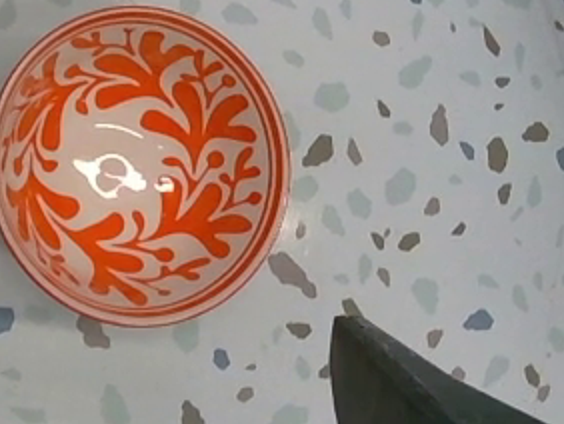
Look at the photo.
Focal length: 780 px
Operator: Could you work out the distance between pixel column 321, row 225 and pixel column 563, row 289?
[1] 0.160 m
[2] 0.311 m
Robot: 1
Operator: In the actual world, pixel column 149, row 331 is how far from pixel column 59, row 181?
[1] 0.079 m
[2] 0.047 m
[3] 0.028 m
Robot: 1
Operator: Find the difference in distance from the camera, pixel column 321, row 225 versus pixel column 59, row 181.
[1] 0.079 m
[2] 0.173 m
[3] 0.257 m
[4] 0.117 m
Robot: 1
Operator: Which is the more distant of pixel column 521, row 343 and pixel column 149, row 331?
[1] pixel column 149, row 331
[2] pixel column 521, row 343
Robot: 2
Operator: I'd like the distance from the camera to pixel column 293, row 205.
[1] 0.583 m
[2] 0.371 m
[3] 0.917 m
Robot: 2
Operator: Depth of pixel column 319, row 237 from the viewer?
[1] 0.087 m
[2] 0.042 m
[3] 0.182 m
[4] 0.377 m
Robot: 4
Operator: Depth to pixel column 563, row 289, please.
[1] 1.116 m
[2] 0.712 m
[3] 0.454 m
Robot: 3
